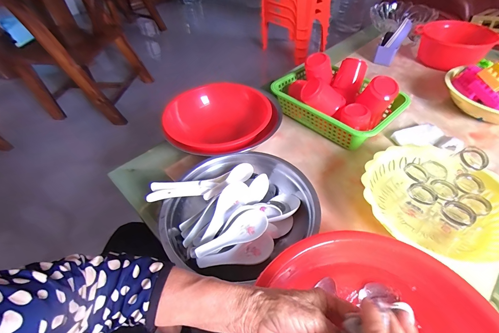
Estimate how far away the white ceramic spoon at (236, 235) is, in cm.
40.1
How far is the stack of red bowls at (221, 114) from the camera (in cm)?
65.1
